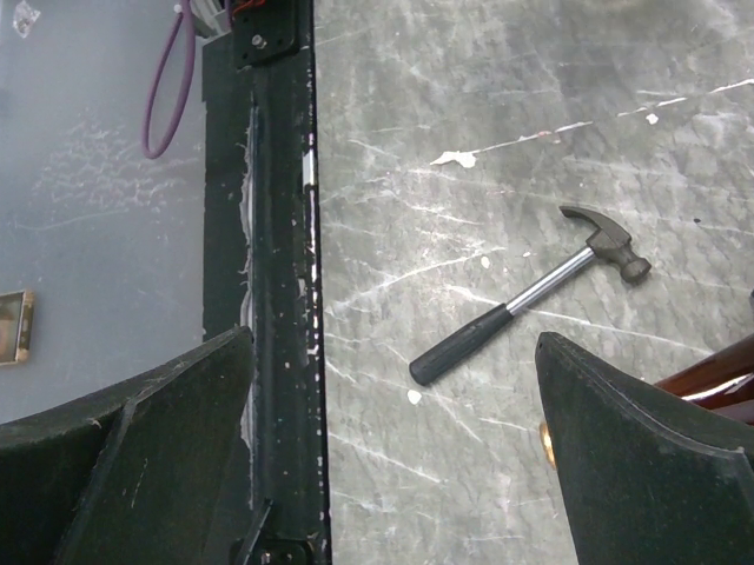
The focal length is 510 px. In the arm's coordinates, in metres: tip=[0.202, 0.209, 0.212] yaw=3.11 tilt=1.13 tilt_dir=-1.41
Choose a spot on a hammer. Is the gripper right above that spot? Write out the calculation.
Hammer: pixel (608, 244)
Going straight down, the gripper lands at: (527, 373)
Offset right in the picture ~ 0.057 m
Offset up in the picture ~ 0.076 m
Picture right, in the arm's axes = (cos(yaw), sin(yaw)) = (cos(3.11), sin(3.11)) = (-1.000, 0.032)
Picture up, in the arm's axes = (-sin(yaw), cos(yaw)) = (-0.032, -1.000)
Move = offset right * picture right + offset up * picture up = 0.057 * (-1.000, 0.032) + 0.076 * (-0.032, -1.000) = (-0.059, -0.074) m
Target = tip + move = (0.202, 0.209) + (-0.059, -0.074) = (0.143, 0.135) m
Distance to move = sqrt((-0.059)**2 + (-0.074)**2) = 0.095 m
Lined up (within 0.02 m)? 0.095 >= 0.02, so no
